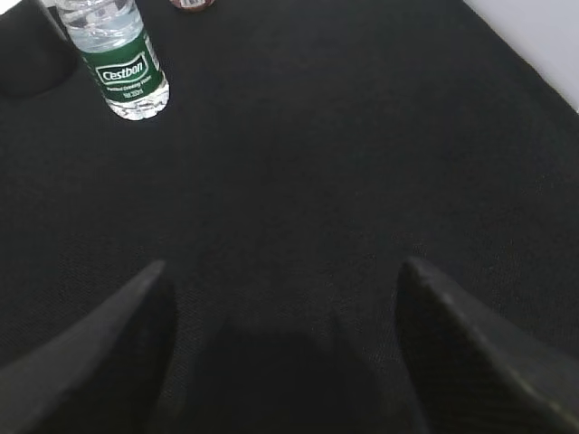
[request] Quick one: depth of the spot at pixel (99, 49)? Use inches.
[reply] 13.6
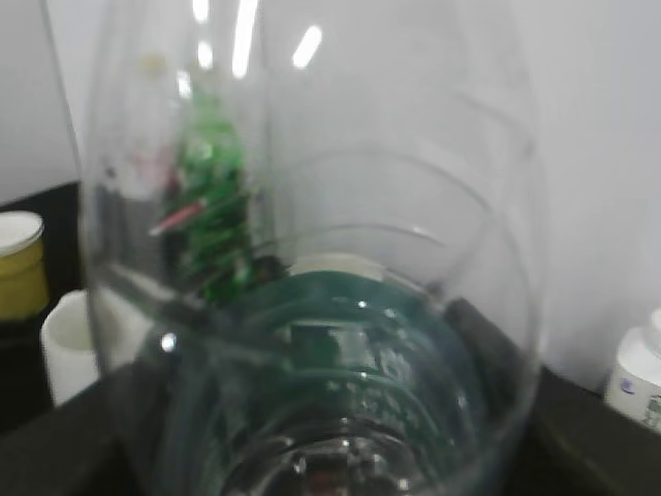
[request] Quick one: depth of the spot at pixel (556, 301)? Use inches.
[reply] 16.3
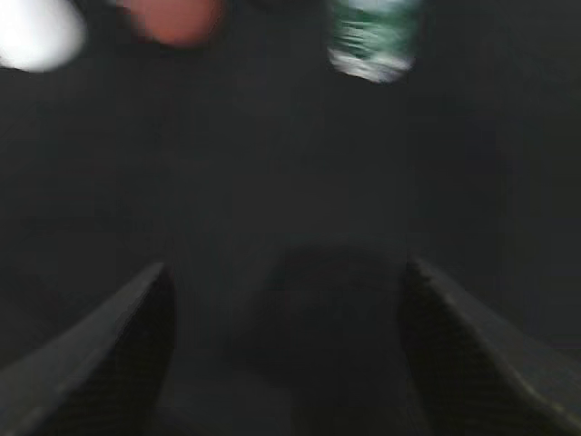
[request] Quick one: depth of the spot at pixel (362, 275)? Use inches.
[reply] 12.9
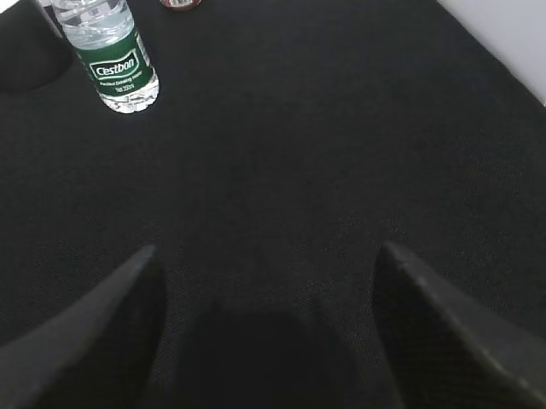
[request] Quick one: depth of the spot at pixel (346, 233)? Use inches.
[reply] 12.4
